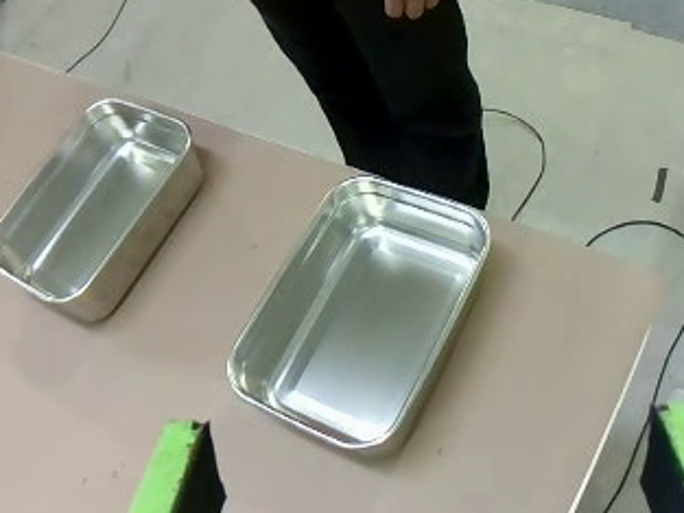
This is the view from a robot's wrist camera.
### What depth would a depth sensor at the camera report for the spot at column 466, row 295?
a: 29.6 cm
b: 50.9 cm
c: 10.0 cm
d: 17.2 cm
b: 50.9 cm

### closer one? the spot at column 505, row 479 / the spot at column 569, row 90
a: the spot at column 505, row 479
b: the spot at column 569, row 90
a: the spot at column 505, row 479

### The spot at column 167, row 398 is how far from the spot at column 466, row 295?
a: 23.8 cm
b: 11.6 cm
a: 23.8 cm

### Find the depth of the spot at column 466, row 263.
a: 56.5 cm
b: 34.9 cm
a: 56.5 cm

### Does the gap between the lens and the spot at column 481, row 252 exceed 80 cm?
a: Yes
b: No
b: No

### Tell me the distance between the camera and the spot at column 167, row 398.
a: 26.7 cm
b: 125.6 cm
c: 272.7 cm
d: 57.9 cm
d: 57.9 cm

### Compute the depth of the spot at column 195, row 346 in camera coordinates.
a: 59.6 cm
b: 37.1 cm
a: 59.6 cm

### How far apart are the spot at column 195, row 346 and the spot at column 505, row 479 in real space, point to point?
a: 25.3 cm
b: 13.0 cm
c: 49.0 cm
a: 25.3 cm

